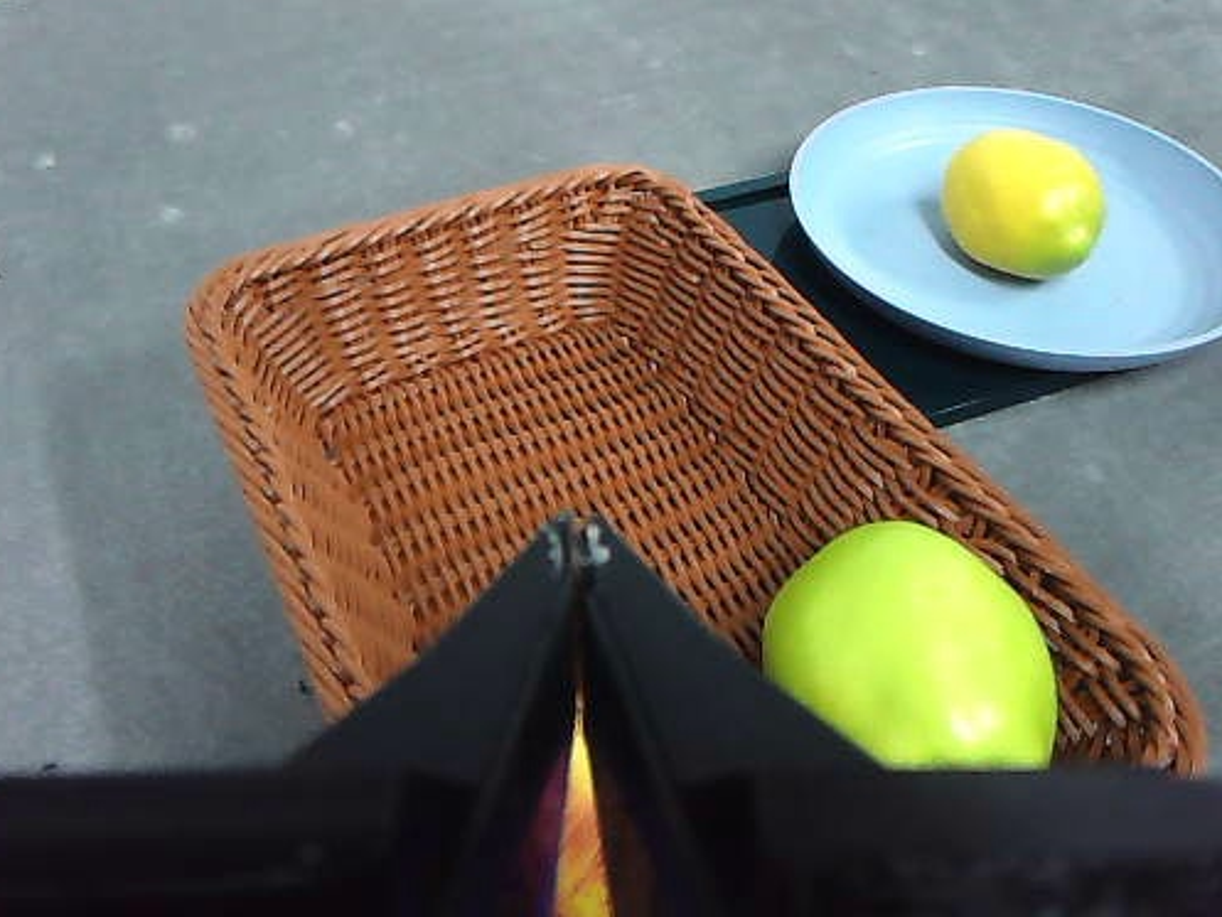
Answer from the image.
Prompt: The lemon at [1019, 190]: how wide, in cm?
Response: 6.6 cm

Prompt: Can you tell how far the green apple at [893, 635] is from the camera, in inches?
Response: 10.4 in

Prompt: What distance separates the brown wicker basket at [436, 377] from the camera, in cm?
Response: 42.4 cm

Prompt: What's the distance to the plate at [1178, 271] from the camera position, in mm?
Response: 485 mm

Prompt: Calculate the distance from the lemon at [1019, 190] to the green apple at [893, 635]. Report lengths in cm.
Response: 25.4 cm

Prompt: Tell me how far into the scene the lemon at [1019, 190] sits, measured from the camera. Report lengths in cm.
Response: 45.6 cm

